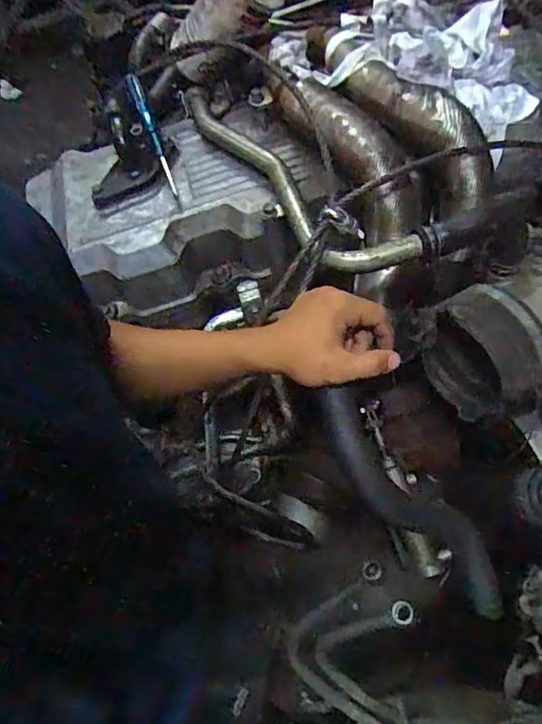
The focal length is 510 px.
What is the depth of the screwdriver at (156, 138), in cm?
66.7
